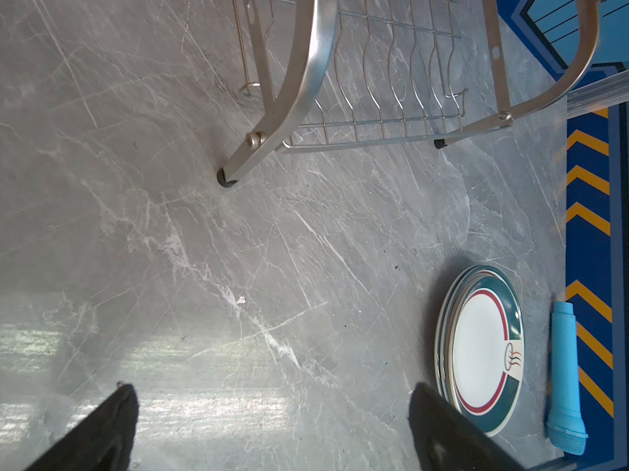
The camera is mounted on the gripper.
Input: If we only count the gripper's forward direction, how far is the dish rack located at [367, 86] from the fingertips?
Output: 11.7 inches
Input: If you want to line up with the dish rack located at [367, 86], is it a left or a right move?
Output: right
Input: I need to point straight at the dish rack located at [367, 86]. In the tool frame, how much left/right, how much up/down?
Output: right: 4.3 inches; up: 3.5 inches
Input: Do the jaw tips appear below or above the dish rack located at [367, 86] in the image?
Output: below
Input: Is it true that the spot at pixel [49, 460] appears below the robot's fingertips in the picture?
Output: yes
